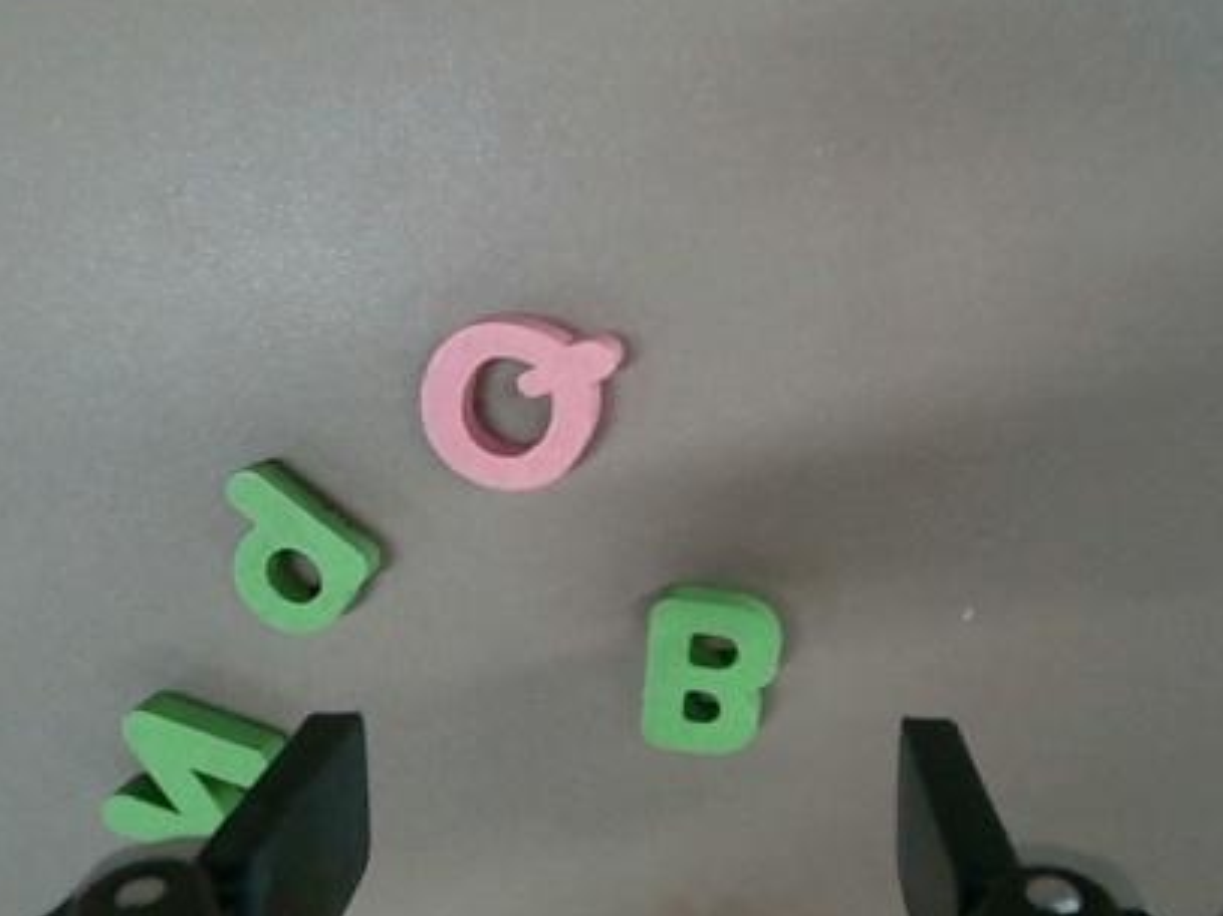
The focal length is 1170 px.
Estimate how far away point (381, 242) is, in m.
0.220
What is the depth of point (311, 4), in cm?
21.2
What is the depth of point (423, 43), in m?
0.212
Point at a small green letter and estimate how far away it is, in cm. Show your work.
Position in the image: (709, 637)
Endpoints: (706, 750), (719, 588)
Apparent size = √((719 - 706)² + (750 - 588)²) = 163 px
True size ≈ 3.2 cm
Distance = focal length · true size / apparent size = 1170 · 3.2 / 163 = 23.0 cm
